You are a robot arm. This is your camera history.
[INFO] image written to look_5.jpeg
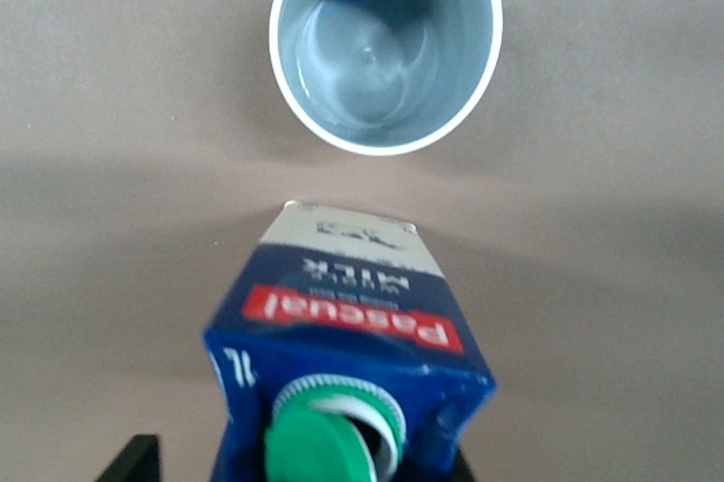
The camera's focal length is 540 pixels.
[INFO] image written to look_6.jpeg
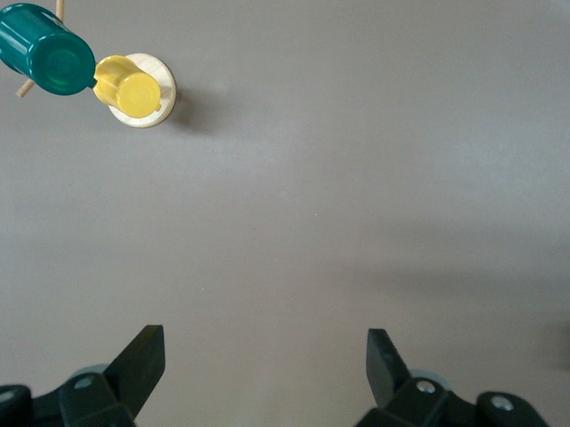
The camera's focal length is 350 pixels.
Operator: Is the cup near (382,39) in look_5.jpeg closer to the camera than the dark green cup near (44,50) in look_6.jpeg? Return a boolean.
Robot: true
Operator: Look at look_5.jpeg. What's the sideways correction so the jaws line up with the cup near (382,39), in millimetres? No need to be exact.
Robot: right 37 mm
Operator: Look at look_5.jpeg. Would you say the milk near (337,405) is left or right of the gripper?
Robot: right
